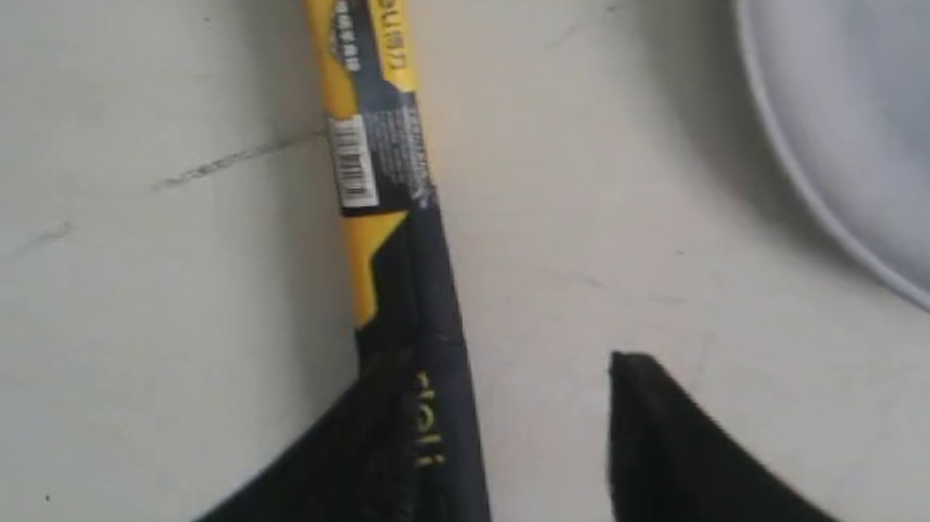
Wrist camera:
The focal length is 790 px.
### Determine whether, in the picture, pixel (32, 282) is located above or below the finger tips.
above

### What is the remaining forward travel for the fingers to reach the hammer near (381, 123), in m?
roughly 0.091 meters

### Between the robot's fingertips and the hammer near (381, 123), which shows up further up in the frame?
the hammer near (381, 123)

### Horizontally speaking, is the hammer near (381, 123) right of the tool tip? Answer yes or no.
no

